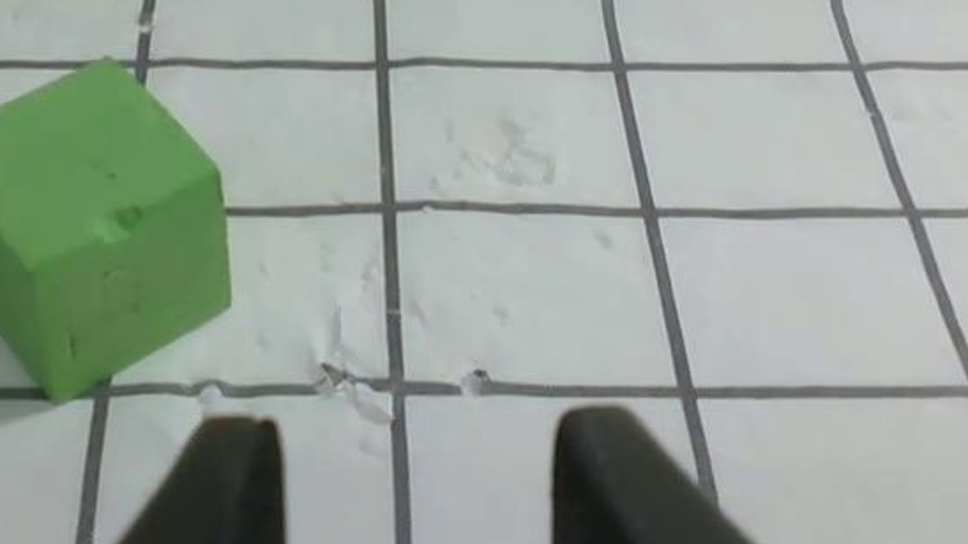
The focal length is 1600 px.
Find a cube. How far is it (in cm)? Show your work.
Position in the image: (76, 179)
Edge pixels: (17, 100), (161, 347)
Apparent size = √((161 - 17)² + (347 - 100)²) = 286 px
Actual size ≈ 4.8 cm
Distance = focal length · actual size / apparent size = 1600 · 4.8 / 286 = 26.9 cm
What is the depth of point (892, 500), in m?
0.256
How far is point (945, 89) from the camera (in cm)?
32.7
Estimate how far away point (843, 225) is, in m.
0.299
